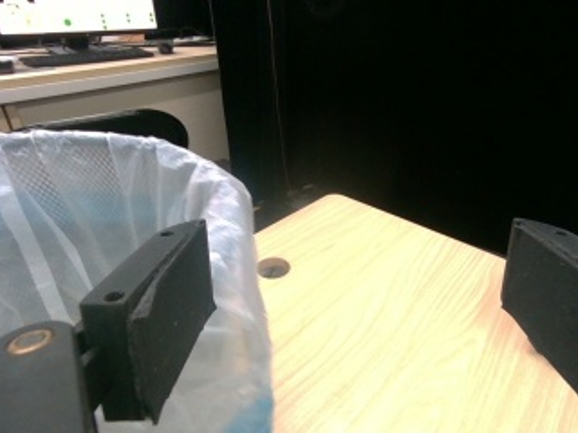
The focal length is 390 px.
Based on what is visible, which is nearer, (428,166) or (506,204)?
(506,204)

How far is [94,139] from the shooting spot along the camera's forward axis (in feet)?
0.854

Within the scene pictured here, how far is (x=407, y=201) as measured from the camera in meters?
1.481

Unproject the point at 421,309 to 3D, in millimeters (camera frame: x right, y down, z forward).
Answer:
(172, 120, 491)

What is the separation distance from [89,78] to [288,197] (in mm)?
892

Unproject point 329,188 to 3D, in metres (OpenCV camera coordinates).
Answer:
(0.183, -0.124, 1.718)

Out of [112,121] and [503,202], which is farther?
[503,202]

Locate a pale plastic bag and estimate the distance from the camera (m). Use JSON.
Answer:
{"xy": [47, 217], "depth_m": 0.276}

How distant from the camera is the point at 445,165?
4.343 ft

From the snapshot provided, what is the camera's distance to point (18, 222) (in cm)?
26.9

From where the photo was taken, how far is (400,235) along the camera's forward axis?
2.100ft

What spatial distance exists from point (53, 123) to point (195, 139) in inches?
41.12

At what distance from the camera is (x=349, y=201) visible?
0.745 m

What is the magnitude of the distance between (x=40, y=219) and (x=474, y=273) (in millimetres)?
527

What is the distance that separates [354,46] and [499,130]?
58.7 cm

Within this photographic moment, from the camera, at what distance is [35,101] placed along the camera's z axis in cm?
124.8

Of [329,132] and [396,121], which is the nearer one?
[396,121]

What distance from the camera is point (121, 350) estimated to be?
0.066 m
